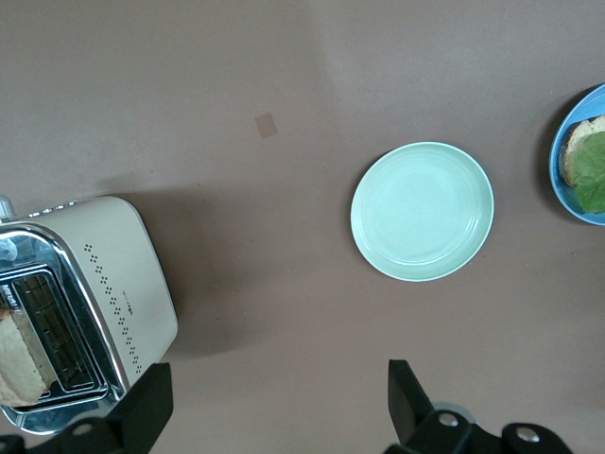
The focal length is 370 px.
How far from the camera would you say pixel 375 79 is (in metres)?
0.486

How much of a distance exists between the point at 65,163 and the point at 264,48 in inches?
12.80

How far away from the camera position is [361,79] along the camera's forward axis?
0.486 m

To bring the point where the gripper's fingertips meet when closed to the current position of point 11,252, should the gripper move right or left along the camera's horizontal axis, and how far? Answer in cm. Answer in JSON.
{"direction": "left", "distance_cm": 28.0}

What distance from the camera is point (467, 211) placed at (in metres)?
0.523

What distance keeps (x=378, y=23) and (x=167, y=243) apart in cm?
42.4

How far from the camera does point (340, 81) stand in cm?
48.7

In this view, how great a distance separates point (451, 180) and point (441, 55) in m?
0.165

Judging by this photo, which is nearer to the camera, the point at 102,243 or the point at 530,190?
the point at 102,243

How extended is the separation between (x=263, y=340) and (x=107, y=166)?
0.351 metres

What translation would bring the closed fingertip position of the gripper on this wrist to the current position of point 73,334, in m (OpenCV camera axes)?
(-0.238, 0.048, 0.224)

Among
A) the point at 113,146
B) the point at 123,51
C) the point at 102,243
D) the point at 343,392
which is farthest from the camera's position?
the point at 343,392

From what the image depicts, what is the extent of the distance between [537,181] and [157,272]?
560mm

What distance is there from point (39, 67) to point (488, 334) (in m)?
0.761

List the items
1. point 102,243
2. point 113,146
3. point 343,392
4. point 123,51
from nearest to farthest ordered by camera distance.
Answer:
point 102,243 < point 123,51 < point 113,146 < point 343,392

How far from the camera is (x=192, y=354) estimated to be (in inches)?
23.72

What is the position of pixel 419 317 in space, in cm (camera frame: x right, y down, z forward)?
(18.0, 13.6, 57.7)

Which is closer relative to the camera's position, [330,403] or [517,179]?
[517,179]

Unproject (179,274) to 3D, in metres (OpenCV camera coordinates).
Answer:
(-0.195, 0.067, 0.564)

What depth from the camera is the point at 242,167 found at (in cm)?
51.9

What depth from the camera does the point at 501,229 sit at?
53.8 cm

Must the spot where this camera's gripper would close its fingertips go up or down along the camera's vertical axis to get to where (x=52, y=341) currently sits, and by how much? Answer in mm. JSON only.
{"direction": "down", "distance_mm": 61}

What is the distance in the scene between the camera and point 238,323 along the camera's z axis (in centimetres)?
58.5

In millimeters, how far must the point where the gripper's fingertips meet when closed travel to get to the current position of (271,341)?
447

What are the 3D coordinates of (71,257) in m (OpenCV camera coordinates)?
(-0.239, 0.027, 0.371)

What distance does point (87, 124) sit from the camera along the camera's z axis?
19.92 inches

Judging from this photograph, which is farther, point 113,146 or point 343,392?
point 343,392
